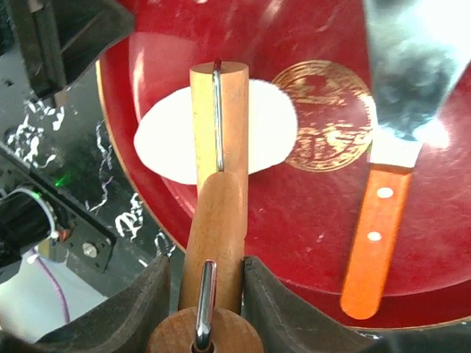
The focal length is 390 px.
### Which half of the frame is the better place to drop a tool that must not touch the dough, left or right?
right

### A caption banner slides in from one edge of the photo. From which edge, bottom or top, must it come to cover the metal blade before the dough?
top

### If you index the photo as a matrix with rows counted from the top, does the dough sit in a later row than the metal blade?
yes

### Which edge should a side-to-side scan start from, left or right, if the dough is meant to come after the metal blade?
right

